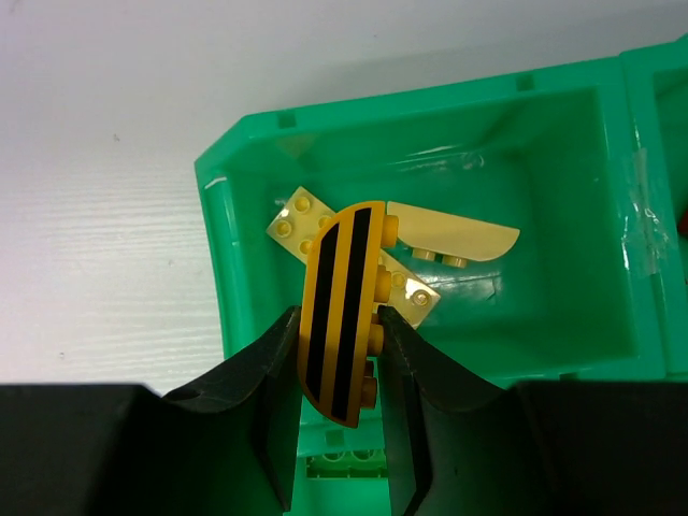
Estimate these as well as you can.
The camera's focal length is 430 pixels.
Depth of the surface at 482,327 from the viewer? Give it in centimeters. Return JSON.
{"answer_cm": 23}
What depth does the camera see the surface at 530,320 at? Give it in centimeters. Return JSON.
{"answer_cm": 22}
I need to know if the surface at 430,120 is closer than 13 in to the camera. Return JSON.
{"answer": true}
